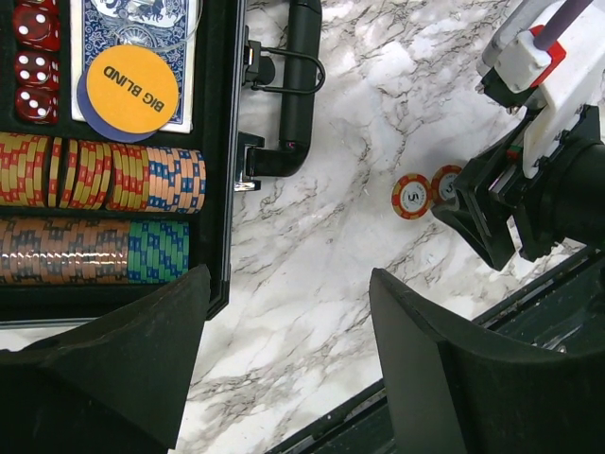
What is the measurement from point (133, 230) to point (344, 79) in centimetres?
18.7

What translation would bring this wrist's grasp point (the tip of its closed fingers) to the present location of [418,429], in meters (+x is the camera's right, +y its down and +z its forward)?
(0.033, 0.028, -0.063)

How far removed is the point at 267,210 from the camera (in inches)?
11.14

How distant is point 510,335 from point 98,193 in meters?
0.414

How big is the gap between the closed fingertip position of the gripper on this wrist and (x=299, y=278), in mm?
155

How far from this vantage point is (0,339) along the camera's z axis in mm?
240

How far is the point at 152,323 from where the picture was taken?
94 millimetres

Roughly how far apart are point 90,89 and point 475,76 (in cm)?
29.8

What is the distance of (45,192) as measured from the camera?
0.201 meters

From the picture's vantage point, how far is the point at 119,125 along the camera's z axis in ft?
0.685

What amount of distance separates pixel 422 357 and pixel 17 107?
0.781 feet

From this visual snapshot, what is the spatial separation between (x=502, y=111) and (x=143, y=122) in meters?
0.306

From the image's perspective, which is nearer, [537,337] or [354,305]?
[354,305]

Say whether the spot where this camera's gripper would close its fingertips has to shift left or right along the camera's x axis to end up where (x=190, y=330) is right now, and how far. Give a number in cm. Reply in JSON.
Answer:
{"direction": "left", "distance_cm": 3.2}

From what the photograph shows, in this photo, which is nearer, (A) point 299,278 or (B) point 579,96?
(B) point 579,96

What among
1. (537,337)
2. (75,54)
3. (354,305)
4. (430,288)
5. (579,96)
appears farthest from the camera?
(537,337)

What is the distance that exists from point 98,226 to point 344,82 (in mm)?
200

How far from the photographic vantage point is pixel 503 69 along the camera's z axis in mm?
165

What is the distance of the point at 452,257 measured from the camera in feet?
1.153

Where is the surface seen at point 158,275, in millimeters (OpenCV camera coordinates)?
(-88, 27, 222)

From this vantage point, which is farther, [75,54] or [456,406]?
[75,54]

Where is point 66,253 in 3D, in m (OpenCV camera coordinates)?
(-0.132, 0.012, 0.203)

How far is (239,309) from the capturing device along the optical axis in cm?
29.1

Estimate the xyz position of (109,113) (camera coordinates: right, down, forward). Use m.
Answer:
(-0.110, -0.066, 0.206)

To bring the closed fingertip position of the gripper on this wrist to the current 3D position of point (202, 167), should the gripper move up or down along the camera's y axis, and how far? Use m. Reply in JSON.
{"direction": "up", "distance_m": 0.056}

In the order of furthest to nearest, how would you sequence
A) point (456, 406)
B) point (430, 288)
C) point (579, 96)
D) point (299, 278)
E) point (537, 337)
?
1. point (537, 337)
2. point (430, 288)
3. point (299, 278)
4. point (579, 96)
5. point (456, 406)

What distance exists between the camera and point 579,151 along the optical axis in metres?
0.207
